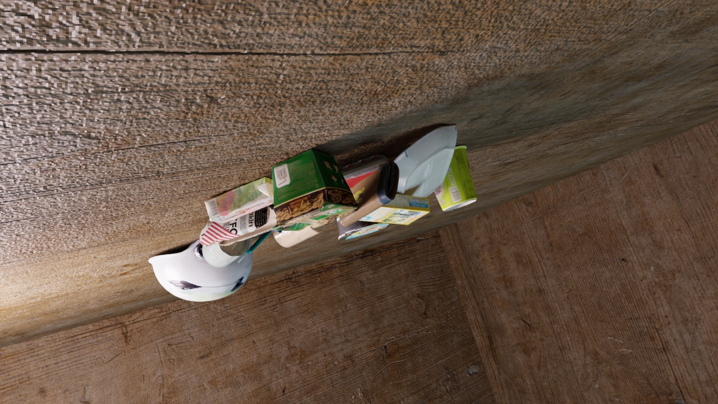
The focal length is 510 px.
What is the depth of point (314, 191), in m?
0.78
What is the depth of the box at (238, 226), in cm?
107.7
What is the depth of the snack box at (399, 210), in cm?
99.0
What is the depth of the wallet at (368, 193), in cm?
88.0
